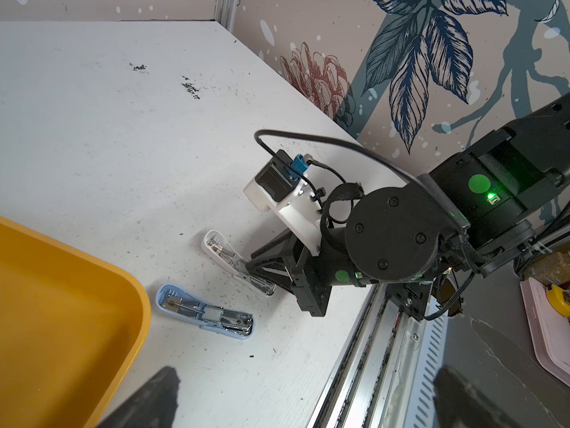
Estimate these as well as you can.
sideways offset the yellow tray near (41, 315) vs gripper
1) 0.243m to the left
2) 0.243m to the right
1)
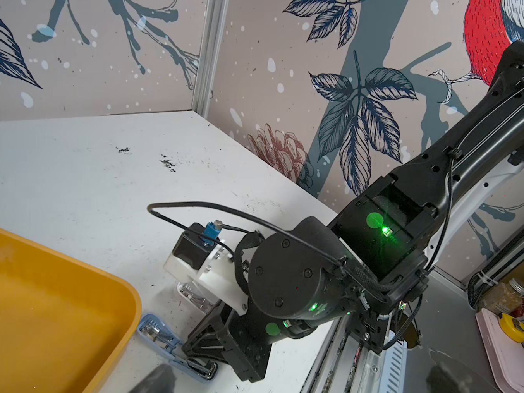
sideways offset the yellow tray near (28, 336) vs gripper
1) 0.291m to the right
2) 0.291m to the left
2)
